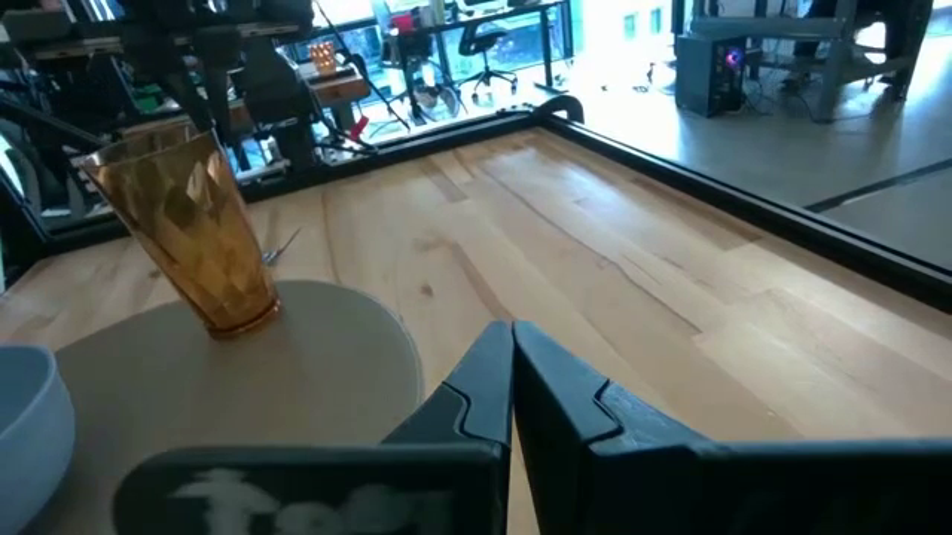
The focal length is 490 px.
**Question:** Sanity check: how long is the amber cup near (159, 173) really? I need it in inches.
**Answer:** It measures roughly 6.6in.

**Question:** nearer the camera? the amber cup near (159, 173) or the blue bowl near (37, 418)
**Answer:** Pretty sure it's the blue bowl.

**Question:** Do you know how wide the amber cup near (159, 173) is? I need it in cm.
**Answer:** Approximately 7.4cm.

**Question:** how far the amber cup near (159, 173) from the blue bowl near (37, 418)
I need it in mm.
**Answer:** Close to 153mm.

